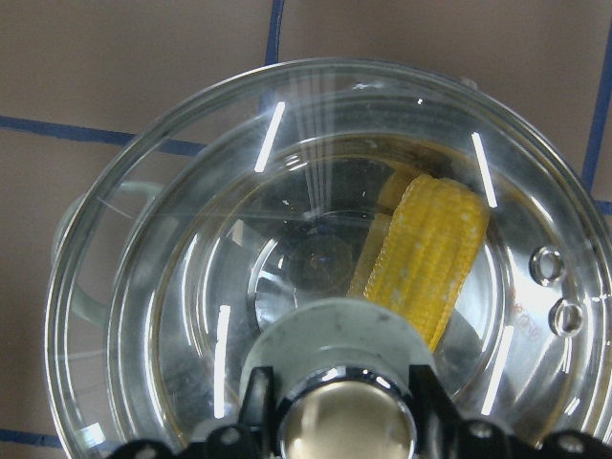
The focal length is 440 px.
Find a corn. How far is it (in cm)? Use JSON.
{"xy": [430, 249], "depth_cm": 23.2}
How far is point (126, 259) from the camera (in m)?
0.198
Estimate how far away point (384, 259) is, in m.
0.244
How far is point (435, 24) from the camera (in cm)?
31.2
